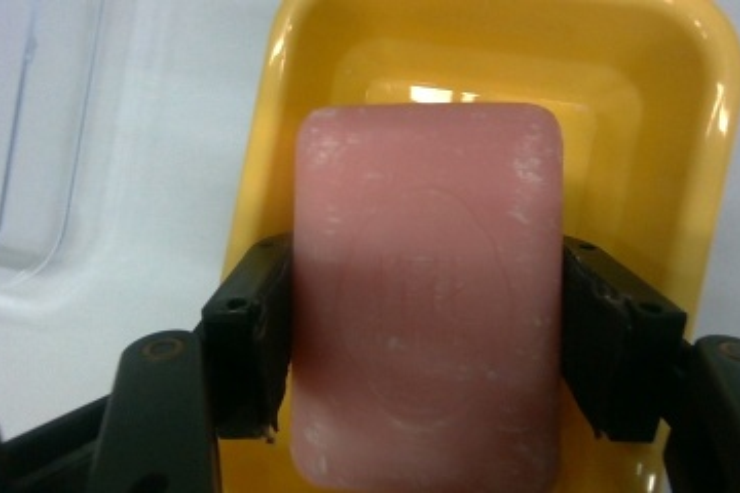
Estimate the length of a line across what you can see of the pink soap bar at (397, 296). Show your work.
Real span ≈ 4.5 cm
Opposite edges: (295, 295), (558, 299)
Apparent span = √((558 − 295)² + (299 − 295)²) = 263 px
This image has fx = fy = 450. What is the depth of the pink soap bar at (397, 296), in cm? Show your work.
Distance = focal length × real span / apparent span = 450 × 4.5 / 263 = 7.7 cm
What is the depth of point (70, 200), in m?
0.145
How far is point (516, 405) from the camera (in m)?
0.073
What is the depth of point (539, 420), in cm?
7.3
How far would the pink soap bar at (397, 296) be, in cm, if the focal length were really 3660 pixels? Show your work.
Distance = focal length × real span / apparent span = 3660 × 4.5 / 263 = 62.6 cm
